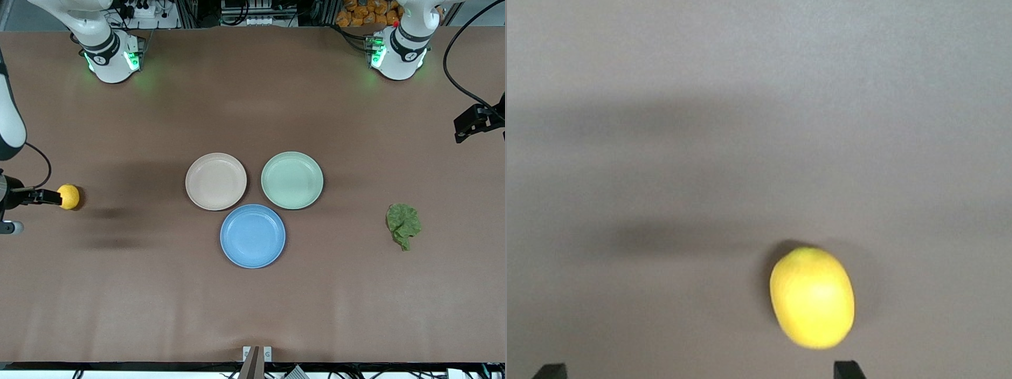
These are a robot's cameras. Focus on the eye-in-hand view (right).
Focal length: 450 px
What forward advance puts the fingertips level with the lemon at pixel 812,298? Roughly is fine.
0.15 m

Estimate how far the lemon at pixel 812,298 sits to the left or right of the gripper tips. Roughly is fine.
0.07 m to the right

